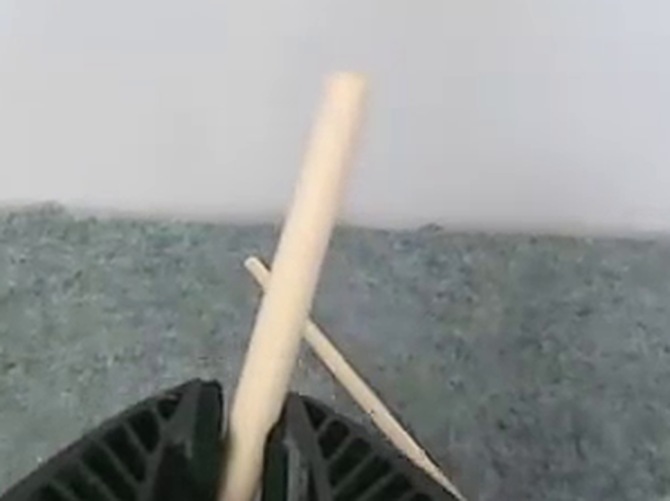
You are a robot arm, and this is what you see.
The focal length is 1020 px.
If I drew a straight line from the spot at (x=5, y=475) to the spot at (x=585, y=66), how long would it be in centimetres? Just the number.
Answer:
22.7
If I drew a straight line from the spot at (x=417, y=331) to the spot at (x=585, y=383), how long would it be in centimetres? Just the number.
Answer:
5.9
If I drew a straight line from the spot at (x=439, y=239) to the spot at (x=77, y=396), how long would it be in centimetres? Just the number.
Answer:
14.2
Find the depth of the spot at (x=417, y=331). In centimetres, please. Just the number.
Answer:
35.7
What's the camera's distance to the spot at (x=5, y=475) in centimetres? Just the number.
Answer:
31.0
